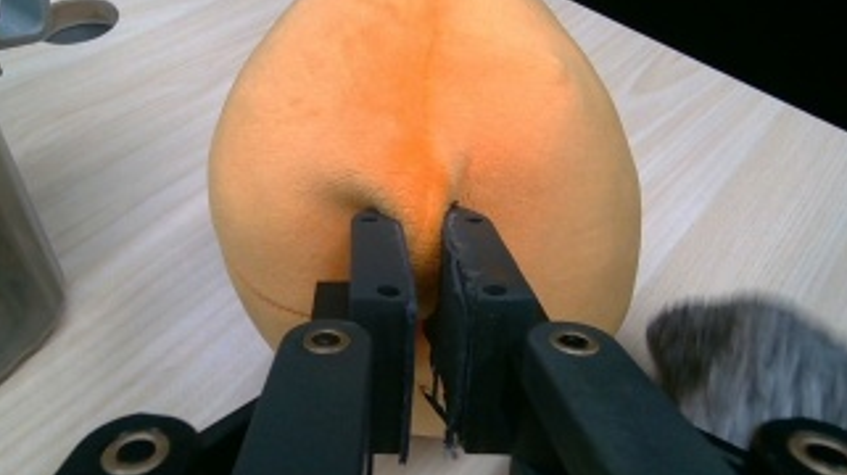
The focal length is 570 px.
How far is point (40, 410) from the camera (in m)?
0.19
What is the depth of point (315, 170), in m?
0.10
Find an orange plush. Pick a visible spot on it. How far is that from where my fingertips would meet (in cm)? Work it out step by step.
Where the fingertips would meet: pixel (418, 256), depth ≈ 11.2 cm
Orange plush: pixel (418, 101), depth ≈ 10.6 cm
Ahead = object depth - fingertip depth = 10.6 - 11.2 = -0.6 cm
Right of the fingertips ≈ -0.1 cm
Down from the fingertips ≈ -2.9 cm
Total distance = sqrt(ahead^2 + right^2 + down^2) = sqrt((-0.6)^2 + (-0.1)^2 + (-2.9)^2) = 3.0 cm
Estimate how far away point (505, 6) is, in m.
0.11
